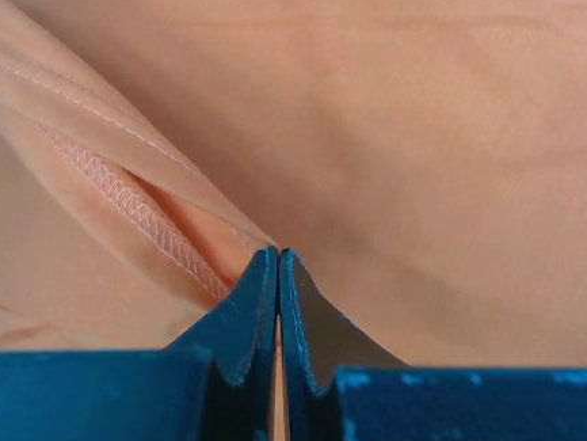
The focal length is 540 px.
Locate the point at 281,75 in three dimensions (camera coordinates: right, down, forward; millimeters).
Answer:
(-5, -61, 220)

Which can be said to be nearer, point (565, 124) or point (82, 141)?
point (82, 141)

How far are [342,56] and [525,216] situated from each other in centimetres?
9.6

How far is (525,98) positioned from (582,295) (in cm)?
7.8

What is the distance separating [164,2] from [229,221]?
4.84 inches

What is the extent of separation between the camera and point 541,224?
206 millimetres

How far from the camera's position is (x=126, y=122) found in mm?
158

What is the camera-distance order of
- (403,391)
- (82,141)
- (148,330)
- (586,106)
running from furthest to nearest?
1. (148,330)
2. (586,106)
3. (82,141)
4. (403,391)

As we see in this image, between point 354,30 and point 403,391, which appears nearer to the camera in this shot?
point 403,391

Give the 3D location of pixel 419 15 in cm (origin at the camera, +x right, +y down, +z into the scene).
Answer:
(5.0, -8.1, 20.9)

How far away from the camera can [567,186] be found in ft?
0.667

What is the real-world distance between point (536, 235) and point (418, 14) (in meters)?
0.098

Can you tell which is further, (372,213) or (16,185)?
(16,185)

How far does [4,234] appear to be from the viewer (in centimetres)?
24.5

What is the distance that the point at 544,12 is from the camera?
200 millimetres

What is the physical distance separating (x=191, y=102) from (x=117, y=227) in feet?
0.263

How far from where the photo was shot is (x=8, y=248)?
244 mm

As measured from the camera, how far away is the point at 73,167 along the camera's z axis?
168 millimetres

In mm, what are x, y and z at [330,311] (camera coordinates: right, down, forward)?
(7, 17, 100)

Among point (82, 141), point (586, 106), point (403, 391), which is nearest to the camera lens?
point (403, 391)

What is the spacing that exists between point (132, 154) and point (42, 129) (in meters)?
0.035

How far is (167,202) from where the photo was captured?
0.168 meters

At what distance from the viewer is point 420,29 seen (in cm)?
20.9
